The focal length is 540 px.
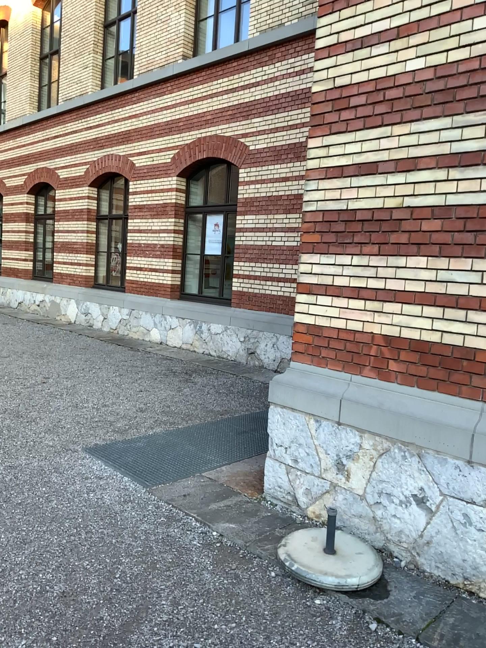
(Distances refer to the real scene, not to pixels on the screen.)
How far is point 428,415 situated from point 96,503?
88.6 inches

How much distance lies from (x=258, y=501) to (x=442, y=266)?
79.6 inches

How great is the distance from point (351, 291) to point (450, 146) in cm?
102

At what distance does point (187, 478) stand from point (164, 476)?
7.3 inches

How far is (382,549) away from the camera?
320cm

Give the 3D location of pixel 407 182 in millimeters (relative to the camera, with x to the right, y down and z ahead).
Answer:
(984, -800, 3189)

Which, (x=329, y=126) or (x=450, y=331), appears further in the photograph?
(x=329, y=126)

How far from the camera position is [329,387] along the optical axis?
354 cm

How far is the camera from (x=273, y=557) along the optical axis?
3.14m

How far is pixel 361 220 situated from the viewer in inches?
135

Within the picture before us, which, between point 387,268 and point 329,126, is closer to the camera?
point 387,268

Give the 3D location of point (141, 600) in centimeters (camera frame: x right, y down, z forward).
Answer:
(-50, 141, 267)

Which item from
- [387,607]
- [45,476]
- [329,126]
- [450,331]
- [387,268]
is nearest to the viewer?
[387,607]

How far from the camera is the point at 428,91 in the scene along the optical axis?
3080 millimetres

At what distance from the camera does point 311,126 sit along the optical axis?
12.2ft

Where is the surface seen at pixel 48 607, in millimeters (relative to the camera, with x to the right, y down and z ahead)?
(-926, 1387, 2562)

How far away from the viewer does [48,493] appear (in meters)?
3.77

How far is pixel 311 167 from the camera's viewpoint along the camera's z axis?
3742mm

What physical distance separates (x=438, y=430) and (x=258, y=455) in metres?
2.11

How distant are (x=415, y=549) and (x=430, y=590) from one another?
252 millimetres

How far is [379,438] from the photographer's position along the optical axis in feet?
10.6

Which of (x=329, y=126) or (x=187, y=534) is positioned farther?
(x=329, y=126)

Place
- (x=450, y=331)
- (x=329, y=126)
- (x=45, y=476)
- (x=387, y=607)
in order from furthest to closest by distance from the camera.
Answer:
1. (x=45, y=476)
2. (x=329, y=126)
3. (x=450, y=331)
4. (x=387, y=607)
